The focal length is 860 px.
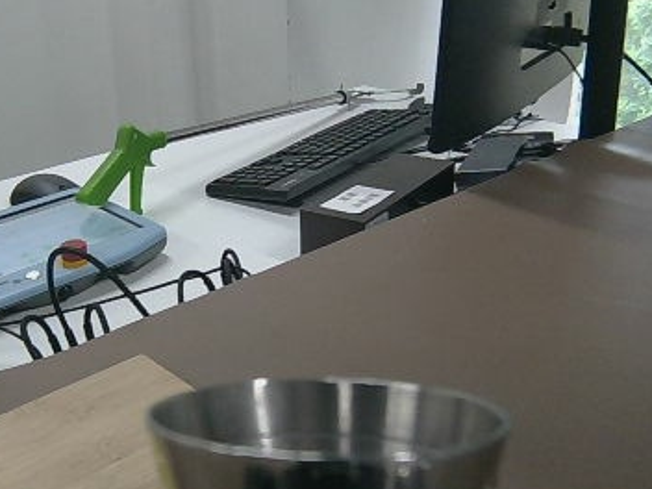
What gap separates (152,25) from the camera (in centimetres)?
261.2

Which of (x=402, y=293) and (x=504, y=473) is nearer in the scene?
(x=504, y=473)

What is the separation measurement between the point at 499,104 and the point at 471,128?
0.071 metres

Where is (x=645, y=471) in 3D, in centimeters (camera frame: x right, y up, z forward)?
(16.9, -12.1, 47.5)

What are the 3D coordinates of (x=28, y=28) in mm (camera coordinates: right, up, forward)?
(-894, 651, 2532)

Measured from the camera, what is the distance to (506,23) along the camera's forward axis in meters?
0.941

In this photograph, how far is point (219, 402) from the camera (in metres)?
0.202

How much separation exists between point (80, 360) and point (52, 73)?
7.405ft

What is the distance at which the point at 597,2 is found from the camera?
1.011m

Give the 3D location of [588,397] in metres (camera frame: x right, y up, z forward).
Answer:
(0.158, -0.093, 0.540)

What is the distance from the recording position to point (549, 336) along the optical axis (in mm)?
607

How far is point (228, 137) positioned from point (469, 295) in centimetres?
84.2

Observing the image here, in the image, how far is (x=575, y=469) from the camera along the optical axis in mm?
474

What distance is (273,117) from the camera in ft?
4.587

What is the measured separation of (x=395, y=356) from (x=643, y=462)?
16.6 centimetres

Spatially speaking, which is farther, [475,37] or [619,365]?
[475,37]

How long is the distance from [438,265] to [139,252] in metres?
0.376

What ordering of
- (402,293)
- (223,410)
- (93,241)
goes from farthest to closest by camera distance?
(93,241) > (402,293) > (223,410)

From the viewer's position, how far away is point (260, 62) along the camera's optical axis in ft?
7.965

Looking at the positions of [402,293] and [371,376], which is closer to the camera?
[371,376]

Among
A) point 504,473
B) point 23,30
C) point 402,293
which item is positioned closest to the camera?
point 504,473

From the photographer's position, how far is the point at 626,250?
0.739 metres

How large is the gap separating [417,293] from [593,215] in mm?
236
